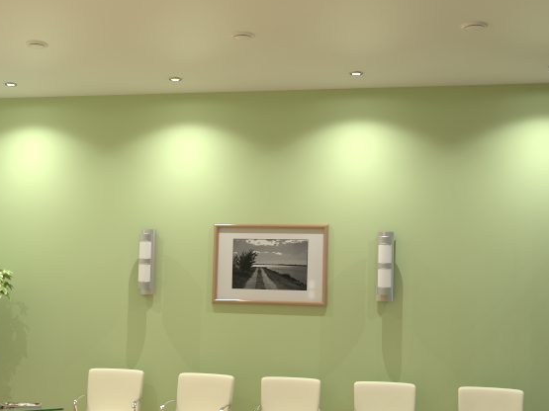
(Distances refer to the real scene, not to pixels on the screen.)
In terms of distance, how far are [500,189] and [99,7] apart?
142 inches

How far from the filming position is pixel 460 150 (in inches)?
292

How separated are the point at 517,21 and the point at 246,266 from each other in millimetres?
3025

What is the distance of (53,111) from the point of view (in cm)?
805

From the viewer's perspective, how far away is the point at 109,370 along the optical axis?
296 inches

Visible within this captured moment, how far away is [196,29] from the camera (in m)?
6.07

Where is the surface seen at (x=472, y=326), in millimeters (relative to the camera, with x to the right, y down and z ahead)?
(1606, 990, 7242)

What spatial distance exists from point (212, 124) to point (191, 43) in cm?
146

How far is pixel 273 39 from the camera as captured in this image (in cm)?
627

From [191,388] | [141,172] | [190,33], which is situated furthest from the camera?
[141,172]

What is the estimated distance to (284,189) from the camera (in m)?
7.62

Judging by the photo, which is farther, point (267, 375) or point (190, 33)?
point (267, 375)

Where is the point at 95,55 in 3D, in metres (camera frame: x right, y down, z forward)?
(-1.38, -1.15, 6.73)

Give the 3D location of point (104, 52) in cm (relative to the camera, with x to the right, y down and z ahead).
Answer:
(-129, -116, 665)

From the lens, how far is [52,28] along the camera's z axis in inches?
239

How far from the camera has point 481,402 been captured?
6949 mm

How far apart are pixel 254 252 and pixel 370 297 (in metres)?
1.06

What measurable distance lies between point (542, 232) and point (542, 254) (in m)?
0.18

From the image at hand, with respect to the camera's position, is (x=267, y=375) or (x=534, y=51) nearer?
(x=534, y=51)

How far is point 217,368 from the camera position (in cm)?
753

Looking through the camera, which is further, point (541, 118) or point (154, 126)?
point (154, 126)

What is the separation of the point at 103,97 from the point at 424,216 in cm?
307

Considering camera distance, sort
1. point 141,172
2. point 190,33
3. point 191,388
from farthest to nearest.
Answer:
point 141,172 → point 191,388 → point 190,33
